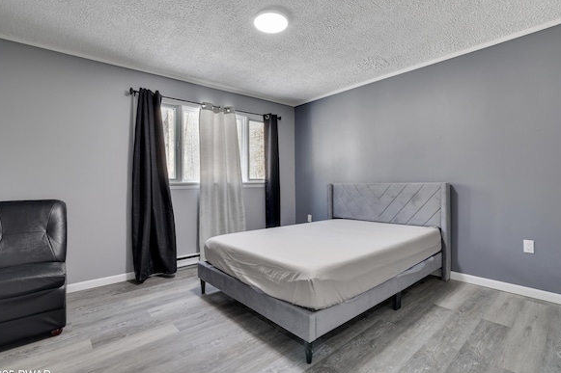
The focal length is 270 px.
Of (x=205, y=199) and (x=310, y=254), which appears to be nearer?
(x=310, y=254)

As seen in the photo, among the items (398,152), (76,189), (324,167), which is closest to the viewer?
(76,189)

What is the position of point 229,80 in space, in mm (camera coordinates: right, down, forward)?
(-694, -1457, 3768)

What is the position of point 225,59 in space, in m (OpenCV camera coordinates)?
(-0.61, -1.44, 3.10)

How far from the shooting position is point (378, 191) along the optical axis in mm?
3523

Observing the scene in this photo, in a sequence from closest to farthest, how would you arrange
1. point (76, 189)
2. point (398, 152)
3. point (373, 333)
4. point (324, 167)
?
1. point (373, 333)
2. point (76, 189)
3. point (398, 152)
4. point (324, 167)

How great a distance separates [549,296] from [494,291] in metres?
0.39

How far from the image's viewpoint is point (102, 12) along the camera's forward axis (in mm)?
2248

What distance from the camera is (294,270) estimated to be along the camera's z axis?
5.63ft

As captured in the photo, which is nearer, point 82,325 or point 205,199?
point 82,325

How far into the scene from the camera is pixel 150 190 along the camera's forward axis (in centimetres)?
320

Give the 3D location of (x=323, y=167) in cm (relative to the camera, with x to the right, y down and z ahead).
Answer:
(72, -32, 446)

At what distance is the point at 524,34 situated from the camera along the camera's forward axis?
2.48m

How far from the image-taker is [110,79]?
3.13m

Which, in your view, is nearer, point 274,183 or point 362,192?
point 362,192

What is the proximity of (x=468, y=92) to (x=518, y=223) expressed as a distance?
55.9 inches

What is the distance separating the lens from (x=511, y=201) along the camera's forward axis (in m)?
2.56

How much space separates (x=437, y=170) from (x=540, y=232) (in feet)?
3.52

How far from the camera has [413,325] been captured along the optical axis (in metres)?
2.03

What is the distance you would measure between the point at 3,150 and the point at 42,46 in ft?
3.54

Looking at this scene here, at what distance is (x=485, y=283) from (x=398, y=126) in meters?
2.00

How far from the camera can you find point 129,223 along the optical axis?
10.6 feet

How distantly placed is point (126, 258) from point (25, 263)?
1004 millimetres
